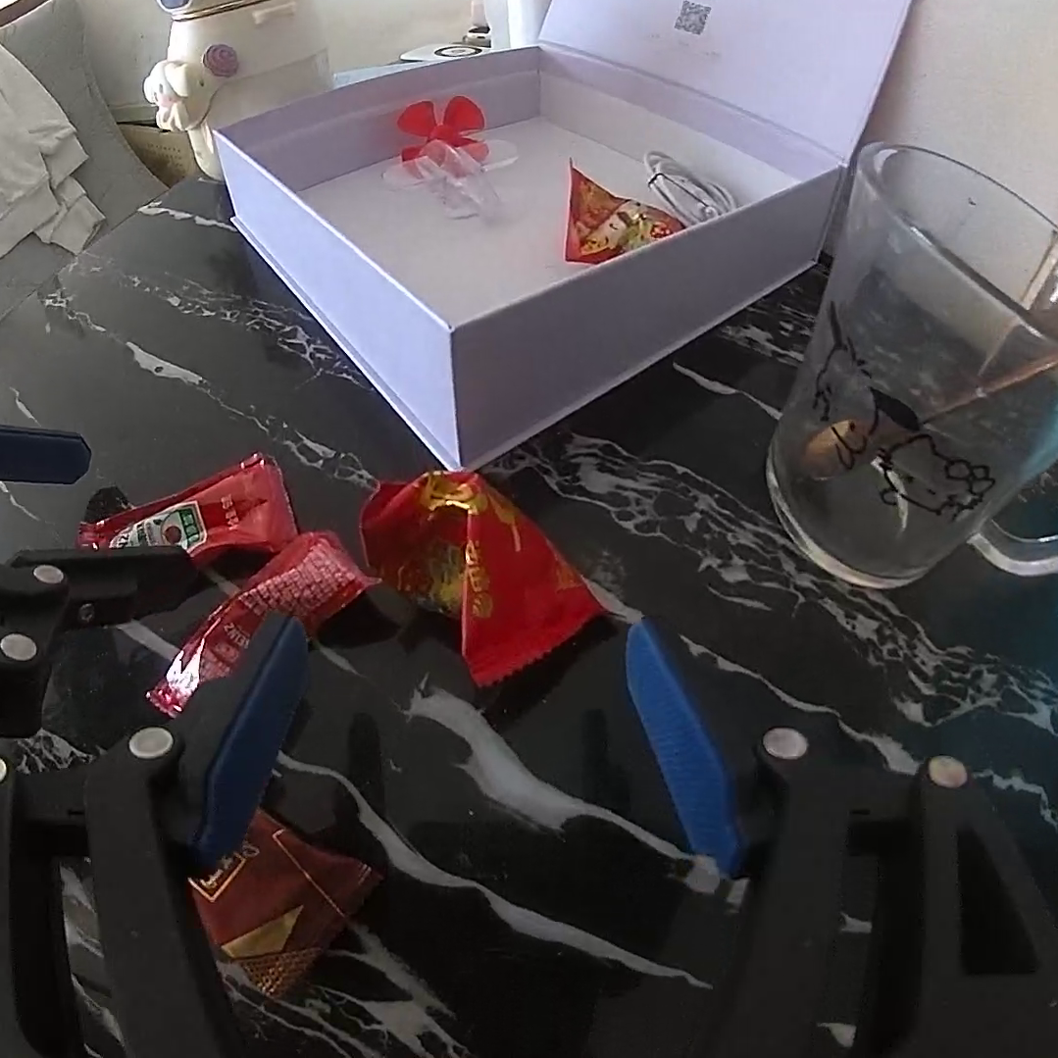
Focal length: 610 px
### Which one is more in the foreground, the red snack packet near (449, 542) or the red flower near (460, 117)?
the red snack packet

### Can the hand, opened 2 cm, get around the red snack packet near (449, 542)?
nope

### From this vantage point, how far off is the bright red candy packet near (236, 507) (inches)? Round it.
7 in

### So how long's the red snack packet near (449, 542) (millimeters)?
53 mm

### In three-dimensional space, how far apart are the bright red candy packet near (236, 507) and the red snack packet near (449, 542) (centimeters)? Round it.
8 cm

